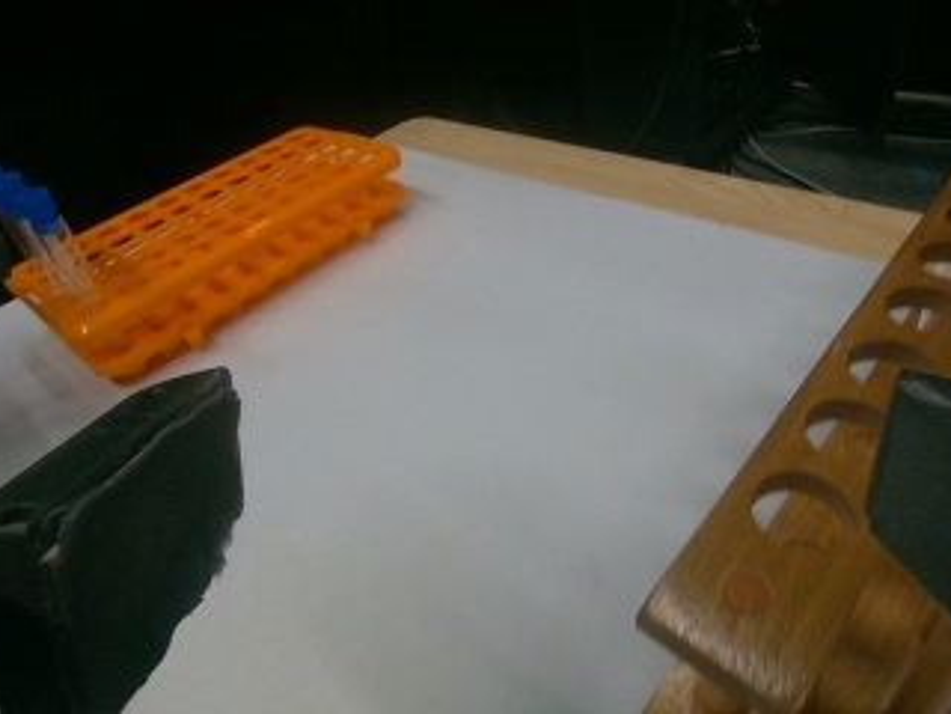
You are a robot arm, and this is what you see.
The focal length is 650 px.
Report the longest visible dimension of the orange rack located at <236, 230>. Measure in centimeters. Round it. 24 centimeters
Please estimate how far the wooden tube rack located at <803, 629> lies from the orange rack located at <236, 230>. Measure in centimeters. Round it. 38 centimeters
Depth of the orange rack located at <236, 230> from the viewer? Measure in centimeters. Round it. 41 centimeters
